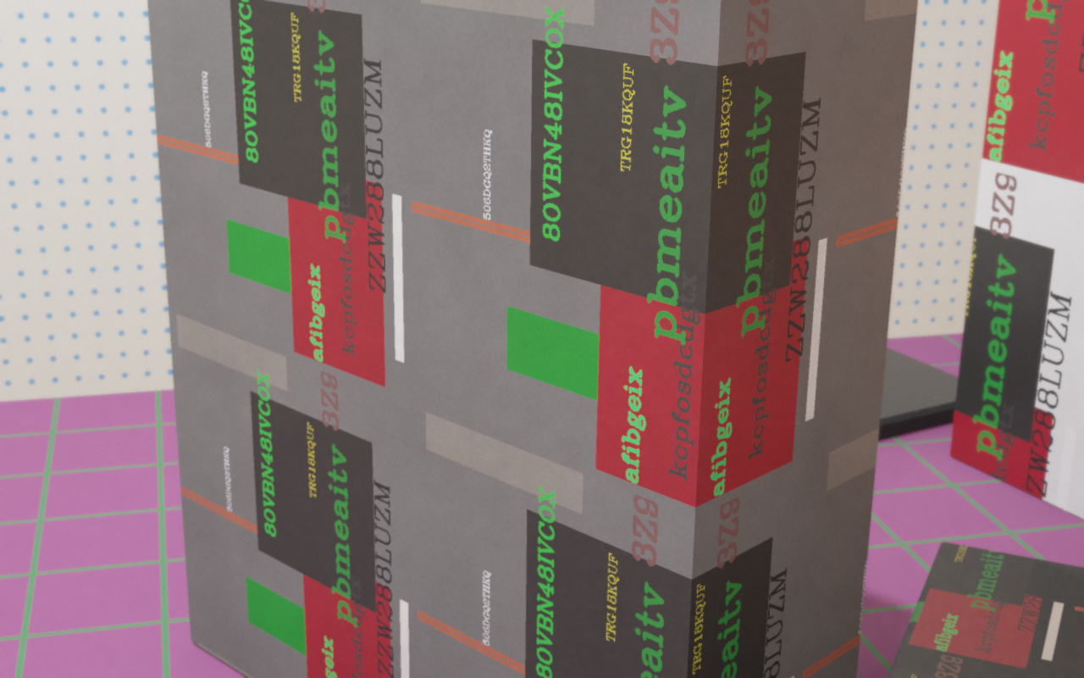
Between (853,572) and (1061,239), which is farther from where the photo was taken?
(1061,239)

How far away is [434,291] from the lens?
1.023 feet

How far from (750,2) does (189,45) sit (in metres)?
0.155

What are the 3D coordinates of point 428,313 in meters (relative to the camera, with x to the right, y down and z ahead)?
(-0.023, -0.005, 0.315)

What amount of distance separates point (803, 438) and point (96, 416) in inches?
13.87

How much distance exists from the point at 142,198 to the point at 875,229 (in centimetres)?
66.5

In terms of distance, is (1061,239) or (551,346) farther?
(1061,239)

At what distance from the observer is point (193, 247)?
37.1 cm

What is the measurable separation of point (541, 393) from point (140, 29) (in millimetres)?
634

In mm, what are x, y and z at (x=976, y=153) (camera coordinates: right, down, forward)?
(288, -123, 1012)

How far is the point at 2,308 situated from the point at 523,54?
68.6 cm

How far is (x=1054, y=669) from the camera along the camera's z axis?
335mm

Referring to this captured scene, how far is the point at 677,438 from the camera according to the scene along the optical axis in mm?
274

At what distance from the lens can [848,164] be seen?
0.935 ft

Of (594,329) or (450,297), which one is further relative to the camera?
(450,297)

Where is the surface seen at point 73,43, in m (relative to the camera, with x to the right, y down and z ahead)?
(-0.262, -0.165, 0.853)

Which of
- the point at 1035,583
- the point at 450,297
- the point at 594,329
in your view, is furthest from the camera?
the point at 1035,583

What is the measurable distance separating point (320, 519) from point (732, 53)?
0.163 metres

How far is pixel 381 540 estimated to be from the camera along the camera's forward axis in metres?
0.344

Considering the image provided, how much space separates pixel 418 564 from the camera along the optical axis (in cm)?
33.6

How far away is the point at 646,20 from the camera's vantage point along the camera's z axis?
25.7cm

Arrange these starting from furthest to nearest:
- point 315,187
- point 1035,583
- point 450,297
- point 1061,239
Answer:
point 1061,239, point 1035,583, point 315,187, point 450,297

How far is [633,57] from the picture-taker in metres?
0.261
